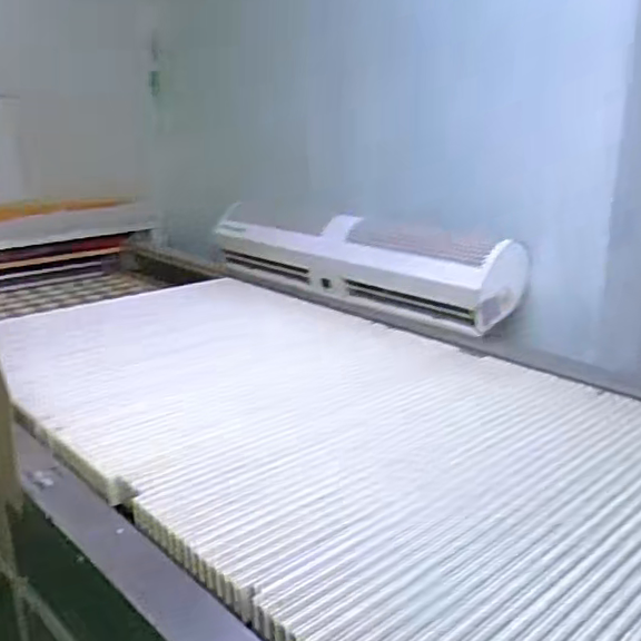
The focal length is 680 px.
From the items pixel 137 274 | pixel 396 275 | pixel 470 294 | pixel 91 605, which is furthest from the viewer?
pixel 137 274

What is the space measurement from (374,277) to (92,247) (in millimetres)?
1390

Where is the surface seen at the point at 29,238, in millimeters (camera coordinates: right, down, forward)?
(-1089, -306, 2542)

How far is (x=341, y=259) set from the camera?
1.692 meters

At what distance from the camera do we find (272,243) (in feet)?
6.097

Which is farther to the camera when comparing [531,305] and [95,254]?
[95,254]

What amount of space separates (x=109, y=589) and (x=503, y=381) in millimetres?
826

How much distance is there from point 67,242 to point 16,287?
28.8 cm

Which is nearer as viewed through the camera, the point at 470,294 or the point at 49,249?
the point at 470,294

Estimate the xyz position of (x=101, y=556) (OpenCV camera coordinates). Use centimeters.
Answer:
(-23.1, 25.0, 71.7)

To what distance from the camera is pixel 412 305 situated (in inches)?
60.87

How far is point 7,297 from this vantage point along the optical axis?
7.545ft

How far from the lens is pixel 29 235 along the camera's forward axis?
8.327 feet

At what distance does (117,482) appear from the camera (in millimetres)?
887

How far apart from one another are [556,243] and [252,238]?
81.3cm

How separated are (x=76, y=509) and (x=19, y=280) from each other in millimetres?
1907

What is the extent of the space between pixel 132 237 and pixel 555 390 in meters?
1.787

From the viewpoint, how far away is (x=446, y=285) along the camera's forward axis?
144.0 cm

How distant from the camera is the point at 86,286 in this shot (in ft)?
7.642

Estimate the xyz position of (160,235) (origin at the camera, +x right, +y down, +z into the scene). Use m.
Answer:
(-0.582, -0.310, 2.475)

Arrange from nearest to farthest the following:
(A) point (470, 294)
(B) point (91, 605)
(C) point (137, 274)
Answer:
(B) point (91, 605), (A) point (470, 294), (C) point (137, 274)

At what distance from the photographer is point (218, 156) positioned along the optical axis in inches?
103.27

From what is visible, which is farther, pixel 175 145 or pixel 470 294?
pixel 175 145
